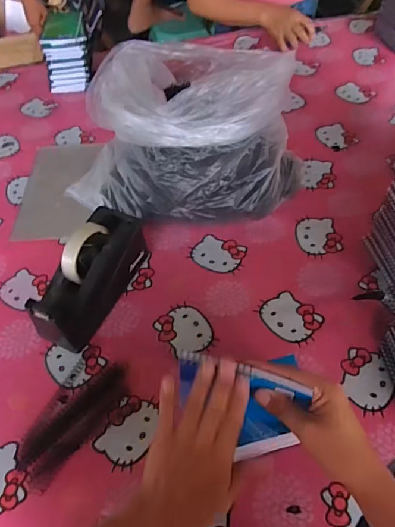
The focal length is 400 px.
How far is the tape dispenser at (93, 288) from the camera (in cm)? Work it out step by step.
Edge pixels: (131, 216), (47, 340)
Real size ~ 22.2 cm
Size in the image = sqrt((131 - 47)**2 + (340 - 216)**2) = 150 px
Depth = focal length * real size / size in the image = 400 * 22.2 / 150 = 59.2 cm
